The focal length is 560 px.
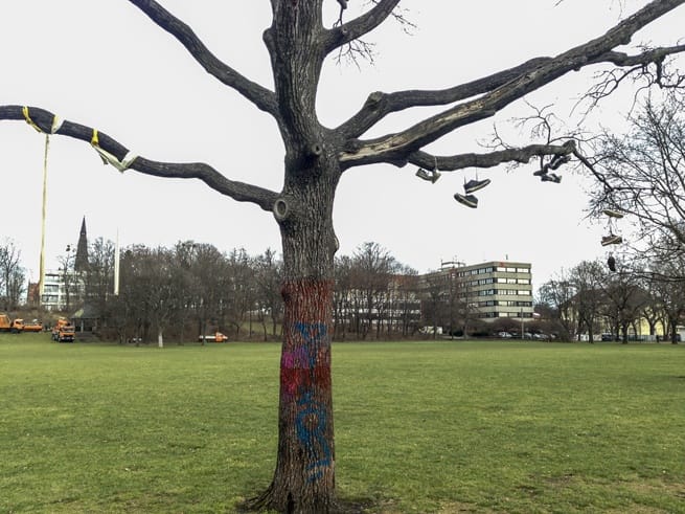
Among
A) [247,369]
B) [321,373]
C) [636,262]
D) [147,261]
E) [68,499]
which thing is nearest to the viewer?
[321,373]

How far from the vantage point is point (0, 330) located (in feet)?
206

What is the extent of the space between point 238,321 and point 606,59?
69689 millimetres

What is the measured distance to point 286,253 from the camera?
17.3ft

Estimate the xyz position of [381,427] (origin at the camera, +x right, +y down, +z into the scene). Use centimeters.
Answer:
(71, 314, 1033)

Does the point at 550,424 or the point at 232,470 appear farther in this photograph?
the point at 550,424

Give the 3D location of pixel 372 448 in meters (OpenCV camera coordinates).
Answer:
(0.46, 2.91, 8.54)

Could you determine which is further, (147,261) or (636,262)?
(147,261)

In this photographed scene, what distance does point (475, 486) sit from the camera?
6.49 m

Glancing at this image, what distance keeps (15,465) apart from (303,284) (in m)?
5.45

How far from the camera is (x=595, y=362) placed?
2898 cm

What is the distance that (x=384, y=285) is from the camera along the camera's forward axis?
7881cm

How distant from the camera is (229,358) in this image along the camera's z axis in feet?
108

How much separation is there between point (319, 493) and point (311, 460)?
30cm

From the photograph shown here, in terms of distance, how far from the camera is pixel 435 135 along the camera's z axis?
493 cm

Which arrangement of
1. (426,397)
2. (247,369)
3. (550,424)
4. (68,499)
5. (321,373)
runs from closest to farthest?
(321,373)
(68,499)
(550,424)
(426,397)
(247,369)

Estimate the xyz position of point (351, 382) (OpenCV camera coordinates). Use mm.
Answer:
(306, 4080, 18250)

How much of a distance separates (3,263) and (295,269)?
7851 cm

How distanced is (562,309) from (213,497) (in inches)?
3050

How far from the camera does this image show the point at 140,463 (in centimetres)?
775

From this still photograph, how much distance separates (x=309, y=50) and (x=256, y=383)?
14546mm

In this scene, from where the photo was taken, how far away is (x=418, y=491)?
628cm

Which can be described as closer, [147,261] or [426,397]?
[426,397]
